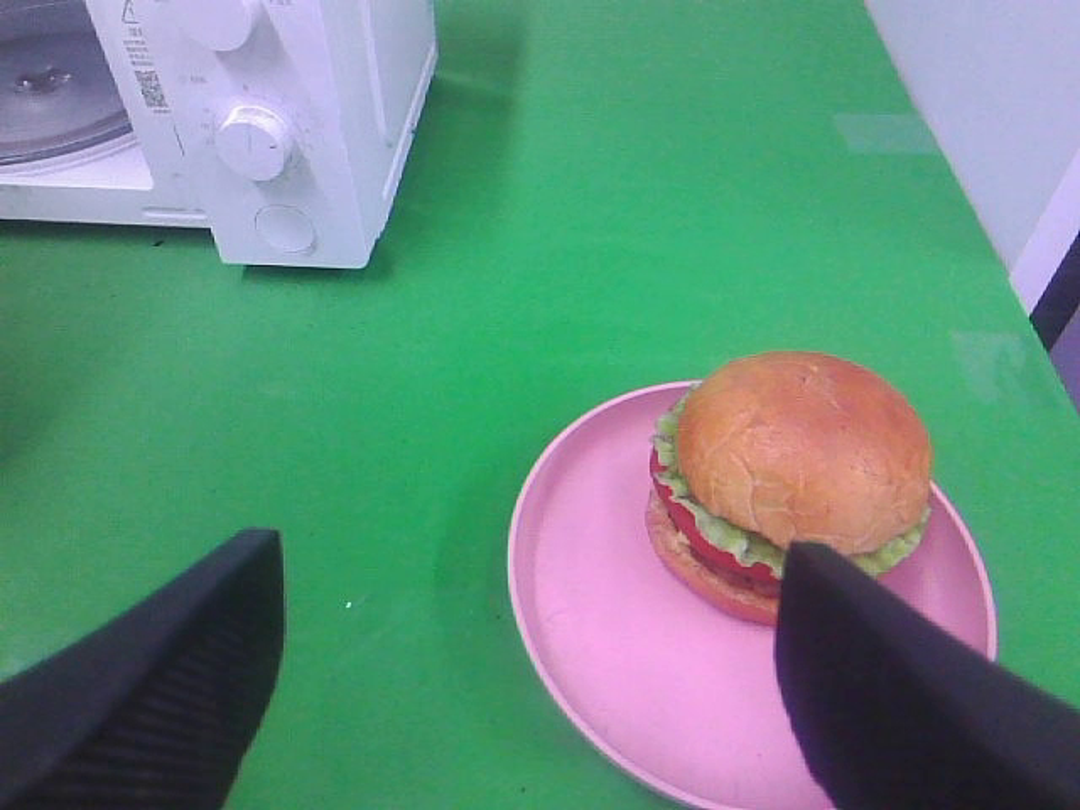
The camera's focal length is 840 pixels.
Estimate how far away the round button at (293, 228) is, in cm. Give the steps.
True span ≈ 3.4 cm
Edge pixels: (257, 228), (314, 228)
Apparent span = 314 − 257 = 57 px
Depth = focal length × true span / apparent span = 840 × 3.4 / 57 = 50.1 cm
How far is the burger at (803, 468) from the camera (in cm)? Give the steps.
True span ≈ 13.4 cm
Edge pixels: (650, 539), (916, 417)
Apparent span = √((916 − 650)² + (539 − 417)²) = 293 px
Depth = focal length × true span / apparent span = 840 × 13.4 / 293 = 38.4 cm
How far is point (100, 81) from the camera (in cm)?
59.4
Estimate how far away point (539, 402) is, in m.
0.484
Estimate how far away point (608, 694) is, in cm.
37.3
